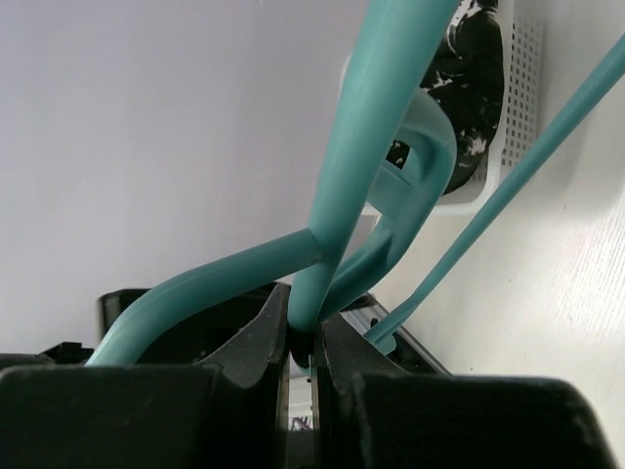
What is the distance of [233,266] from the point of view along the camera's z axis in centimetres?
8.0

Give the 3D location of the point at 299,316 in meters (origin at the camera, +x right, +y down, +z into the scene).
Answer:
(-0.004, 0.021, 0.105)

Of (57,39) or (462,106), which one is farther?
(57,39)

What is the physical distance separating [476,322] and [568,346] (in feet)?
0.416

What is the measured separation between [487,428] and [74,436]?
34mm

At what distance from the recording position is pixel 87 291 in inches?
26.87

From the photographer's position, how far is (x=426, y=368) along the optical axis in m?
0.582

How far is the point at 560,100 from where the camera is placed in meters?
0.409

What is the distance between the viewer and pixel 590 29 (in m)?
0.384

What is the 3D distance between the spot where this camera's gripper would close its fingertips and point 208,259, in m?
0.624

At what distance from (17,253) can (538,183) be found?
30.42 inches

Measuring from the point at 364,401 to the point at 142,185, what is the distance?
2.270ft

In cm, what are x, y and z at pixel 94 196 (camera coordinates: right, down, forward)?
(-36.2, -6.8, 63.0)

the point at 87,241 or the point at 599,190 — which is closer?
the point at 599,190

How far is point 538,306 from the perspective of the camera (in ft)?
1.406

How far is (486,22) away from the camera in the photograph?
33.4cm

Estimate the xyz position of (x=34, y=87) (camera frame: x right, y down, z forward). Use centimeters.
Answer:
(-40.4, -21.9, 55.0)

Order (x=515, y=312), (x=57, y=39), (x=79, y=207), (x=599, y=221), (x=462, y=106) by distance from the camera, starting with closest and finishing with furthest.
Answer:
(x=462, y=106), (x=599, y=221), (x=515, y=312), (x=57, y=39), (x=79, y=207)

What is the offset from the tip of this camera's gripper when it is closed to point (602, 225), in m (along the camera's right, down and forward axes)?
(0.286, -0.032, 0.220)

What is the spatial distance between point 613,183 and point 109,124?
665mm

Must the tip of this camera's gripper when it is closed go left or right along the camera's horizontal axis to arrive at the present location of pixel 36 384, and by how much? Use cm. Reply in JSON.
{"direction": "left", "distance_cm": 2.1}

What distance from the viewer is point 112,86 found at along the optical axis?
1.914 ft

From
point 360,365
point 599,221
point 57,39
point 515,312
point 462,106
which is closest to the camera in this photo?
point 360,365

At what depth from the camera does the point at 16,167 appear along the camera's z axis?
579mm

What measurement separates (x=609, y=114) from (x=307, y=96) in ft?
1.526

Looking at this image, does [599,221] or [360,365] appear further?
[599,221]

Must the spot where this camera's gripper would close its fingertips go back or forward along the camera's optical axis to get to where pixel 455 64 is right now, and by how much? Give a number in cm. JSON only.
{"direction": "forward", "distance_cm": 19.4}
